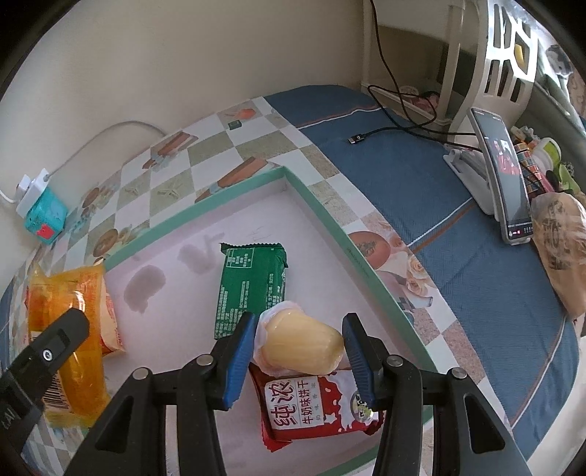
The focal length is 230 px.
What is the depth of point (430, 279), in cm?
16.6
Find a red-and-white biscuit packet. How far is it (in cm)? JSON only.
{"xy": [302, 407], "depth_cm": 10.8}
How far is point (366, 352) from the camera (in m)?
0.082
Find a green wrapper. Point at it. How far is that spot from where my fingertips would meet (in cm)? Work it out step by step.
Where the fingertips would meet: at (298, 320), depth: about 12.9 cm
Green wrapper: at (253, 275), depth: about 15.1 cm
Ahead = object depth - fingertip depth = 15.1 - 12.9 = 2.2 cm
Right of the fingertips: about -3.1 cm
Down from the fingertips: about -2.5 cm
Total distance = sqrt(ahead^2 + right^2 + down^2) = sqrt(2.2^2 + (-3.1)^2 + (-2.5)^2) = 4.5 cm
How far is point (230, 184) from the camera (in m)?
0.235
